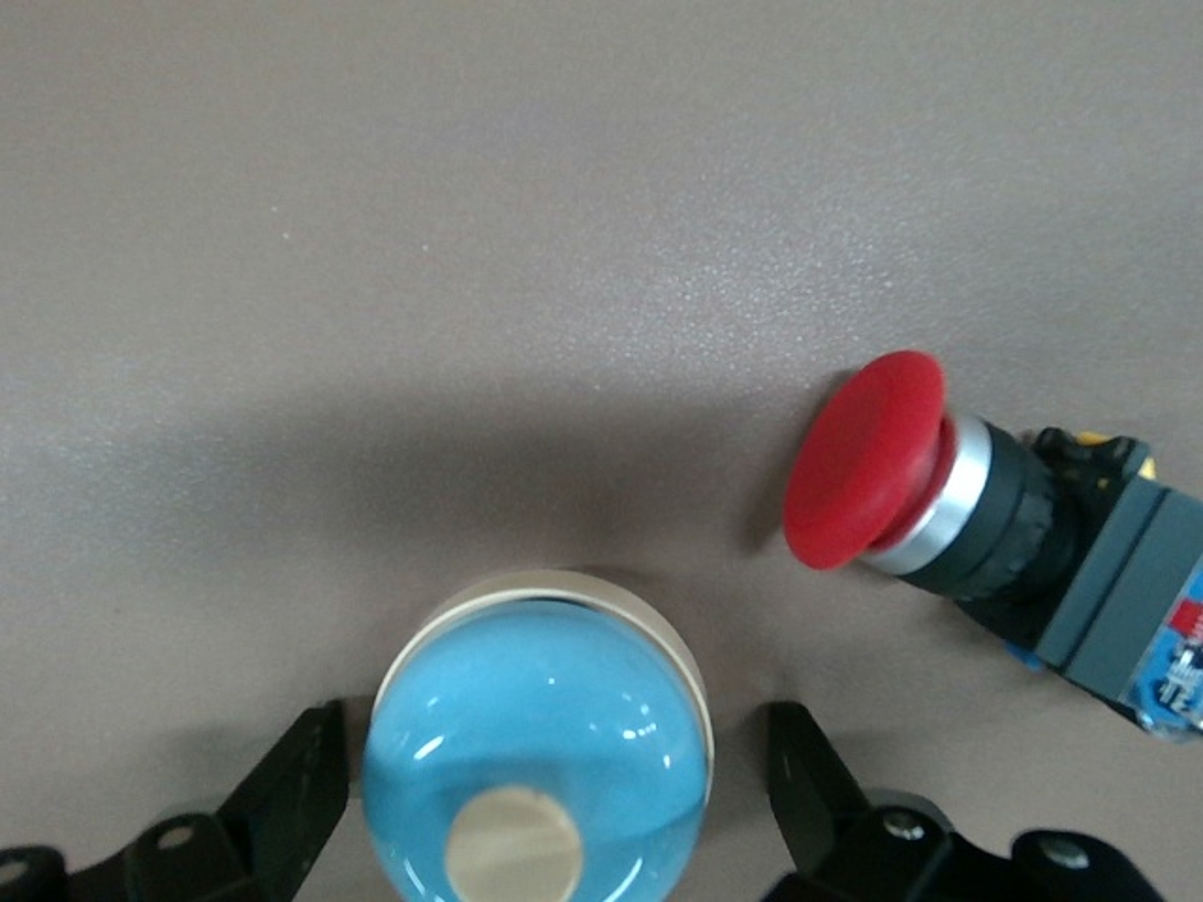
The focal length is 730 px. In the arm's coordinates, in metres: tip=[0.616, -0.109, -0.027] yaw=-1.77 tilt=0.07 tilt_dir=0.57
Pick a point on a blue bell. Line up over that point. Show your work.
Blue bell: pixel (542, 743)
Going straight down, the gripper lands at: (557, 718)
Gap right in the picture ≈ 0.003 m
Gap up in the picture ≈ 0.020 m (measured in the arm's xy plane; from this camera angle, the point appears below the landing spot)
Picture right, in the arm's axes = (cos(yaw), sin(yaw)) = (cos(-1.77), sin(-1.77)) = (-0.198, -0.980)
Picture up, in the arm's axes = (-sin(yaw), cos(yaw)) = (0.980, -0.198)
Move = gap right * picture right + gap up * picture up = 0.003 * (-0.198, -0.980) + 0.020 * (0.980, -0.198) = (0.019, -0.007) m
New position = tip + move = (0.616, -0.109) + (0.019, -0.007) = (0.635, -0.116) m
Length of the move = sqrt(0.019^2 + (-0.007)^2) = 0.02025 m
Lined up to begin with (within 0.02 m)? 0.02025 >= 0.02, so no
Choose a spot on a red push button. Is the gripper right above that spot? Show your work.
Red push button: pixel (978, 528)
Going straight down, the gripper lands at: (557, 718)
Gap right in the picture ≈ 0.068 m
Gap up in the picture ≈ 0.052 m
Picture right, in the arm's axes = (cos(yaw), sin(yaw)) = (cos(-1.77), sin(-1.77)) = (-0.198, -0.980)
Picture up, in the arm's axes = (-sin(yaw), cos(yaw)) = (0.980, -0.198)
Move = gap right * picture right + gap up * picture up = 0.068 * (-0.198, -0.980) + 0.052 * (0.980, -0.198) = (0.037, -0.077) m
New position = tip + move = (0.616, -0.109) + (0.037, -0.077) = (0.653, -0.186) m
Length of the move = sqrt(0.037^2 + (-0.077)^2) = 0.085 m
Lined up (within 0.02 m)? 0.085 >= 0.02, so no
